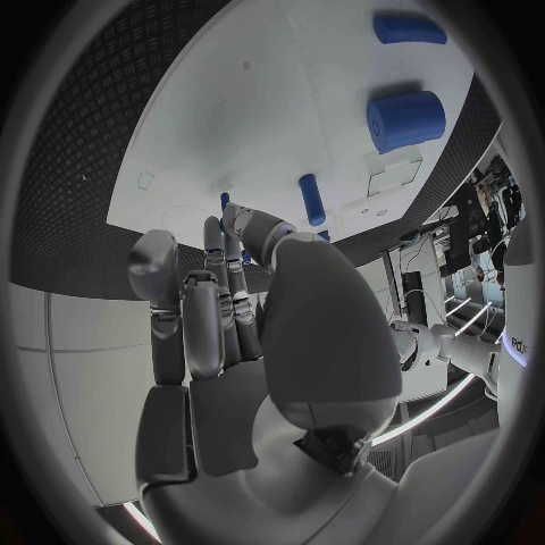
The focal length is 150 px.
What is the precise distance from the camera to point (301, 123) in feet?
0.282

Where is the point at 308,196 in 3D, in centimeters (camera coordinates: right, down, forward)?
(3.5, -5.4, 13.2)

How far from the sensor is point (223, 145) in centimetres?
9.1

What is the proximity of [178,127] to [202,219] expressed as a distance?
4.26 inches

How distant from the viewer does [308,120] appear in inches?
3.33

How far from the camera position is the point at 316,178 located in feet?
0.474

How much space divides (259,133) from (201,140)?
40 millimetres

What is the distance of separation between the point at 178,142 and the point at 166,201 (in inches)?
2.51

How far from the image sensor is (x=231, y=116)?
0.240 feet

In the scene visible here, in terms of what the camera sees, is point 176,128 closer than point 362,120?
Yes

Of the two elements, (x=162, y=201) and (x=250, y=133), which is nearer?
(x=250, y=133)

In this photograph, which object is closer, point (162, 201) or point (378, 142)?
point (378, 142)

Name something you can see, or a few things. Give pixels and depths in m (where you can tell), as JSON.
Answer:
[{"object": "cylinder", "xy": [405, 119]}, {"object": "peg", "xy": [311, 199], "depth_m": 0.130}]

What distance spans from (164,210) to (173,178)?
1.82 inches

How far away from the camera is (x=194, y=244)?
0.741ft

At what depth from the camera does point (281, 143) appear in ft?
0.328

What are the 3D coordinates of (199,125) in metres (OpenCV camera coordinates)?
(-0.044, -0.072, 0.072)

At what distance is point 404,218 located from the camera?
32.0cm
